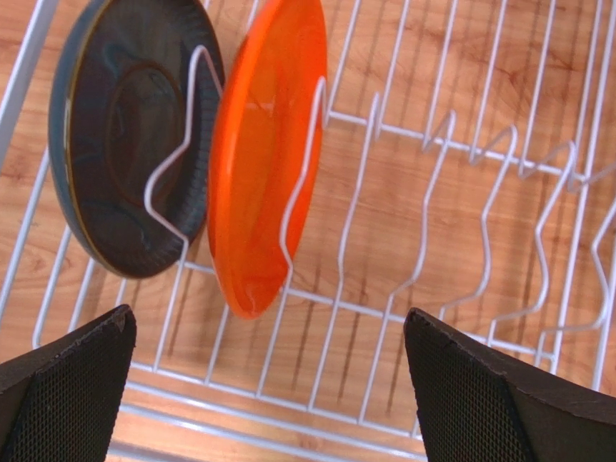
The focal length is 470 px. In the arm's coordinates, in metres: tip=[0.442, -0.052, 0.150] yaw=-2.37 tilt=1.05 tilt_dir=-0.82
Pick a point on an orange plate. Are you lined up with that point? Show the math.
Orange plate: at (281, 59)
Where the gripper would land if lowered vertically: (260, 330)
Offset right in the picture: about 0.004 m
Offset up in the picture: about 0.101 m
Picture right, in the arm's axes = (cos(yaw), sin(yaw)) = (cos(-2.37), sin(-2.37)) = (-0.717, -0.697)
Picture up, in the arm's axes = (-sin(yaw), cos(yaw)) = (0.697, -0.717)
Move = offset right * picture right + offset up * picture up = 0.004 * (-0.717, -0.697) + 0.101 * (0.697, -0.717) = (0.068, -0.075) m
Target = tip + move = (0.442, -0.052) + (0.068, -0.075) = (0.510, -0.127) m
Length of the move = sqrt(0.068^2 + (-0.075)^2) = 0.101 m
Lined up (within 0.02 m)? 0.101 >= 0.02, so no
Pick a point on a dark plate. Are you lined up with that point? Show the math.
Dark plate: at (119, 88)
Where the gripper would land if lowered vertically: (260, 330)
Offset right in the picture: about -0.061 m
Offset up in the picture: about 0.094 m
Picture right, in the arm's axes = (cos(yaw), sin(yaw)) = (cos(-2.37), sin(-2.37)) = (-0.717, -0.697)
Picture up, in the arm's axes = (-sin(yaw), cos(yaw)) = (0.697, -0.717)
Move = offset right * picture right + offset up * picture up = -0.061 * (-0.717, -0.697) + 0.094 * (0.697, -0.717) = (0.109, -0.025) m
Target = tip + move = (0.442, -0.052) + (0.109, -0.025) = (0.551, -0.077) m
Length of the move = sqrt(0.109^2 + (-0.025)^2) = 0.112 m
Lined up (within 0.02 m)? 0.112 >= 0.02, so no
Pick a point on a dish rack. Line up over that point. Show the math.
Dish rack: at (507, 191)
Where the gripper would land if lowered vertically: (260, 330)
Offset right in the picture: about 0.161 m
Offset up in the picture: about 0.092 m
Picture right, in the arm's axes = (cos(yaw), sin(yaw)) = (cos(-2.37), sin(-2.37)) = (-0.717, -0.697)
Picture up, in the arm's axes = (-sin(yaw), cos(yaw)) = (0.697, -0.717)
Move = offset right * picture right + offset up * picture up = 0.161 * (-0.717, -0.697) + 0.092 * (0.697, -0.717) = (-0.051, -0.178) m
Target = tip + move = (0.442, -0.052) + (-0.051, -0.178) = (0.391, -0.230) m
Length of the move = sqrt((-0.051)^2 + (-0.178)^2) = 0.185 m
Lined up to begin with (within 0.02 m)? 0.185 >= 0.02, so no
